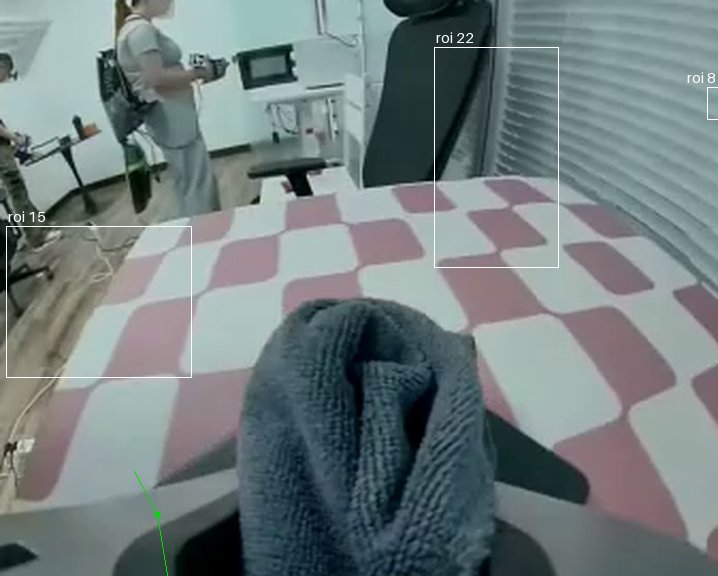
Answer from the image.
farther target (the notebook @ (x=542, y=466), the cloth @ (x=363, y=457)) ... the notebook
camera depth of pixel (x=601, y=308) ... 0.230 m
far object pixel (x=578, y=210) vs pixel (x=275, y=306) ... pixel (x=578, y=210)
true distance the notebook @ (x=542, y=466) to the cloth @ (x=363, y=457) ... 0.118 m
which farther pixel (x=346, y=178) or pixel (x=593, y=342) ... pixel (x=346, y=178)
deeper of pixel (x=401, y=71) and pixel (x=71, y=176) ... pixel (x=71, y=176)
